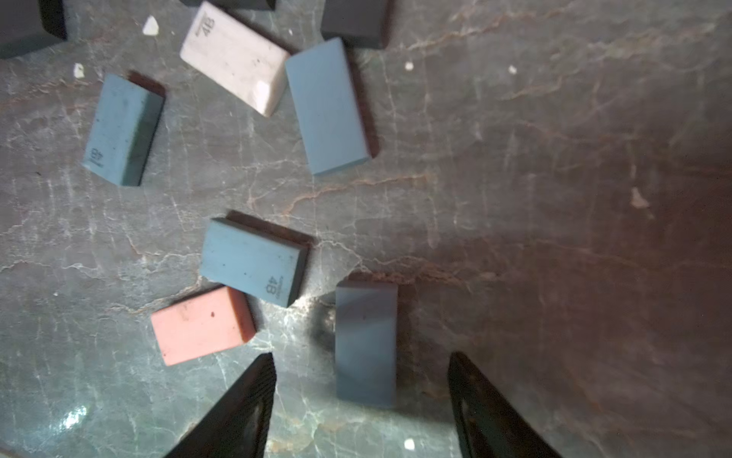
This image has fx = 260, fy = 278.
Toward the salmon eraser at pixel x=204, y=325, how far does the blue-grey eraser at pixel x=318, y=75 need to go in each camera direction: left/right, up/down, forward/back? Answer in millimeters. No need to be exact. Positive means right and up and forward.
[-54, -97, +15]
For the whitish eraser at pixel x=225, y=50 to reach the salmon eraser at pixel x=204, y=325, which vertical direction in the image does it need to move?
down
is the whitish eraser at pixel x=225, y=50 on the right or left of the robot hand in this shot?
left
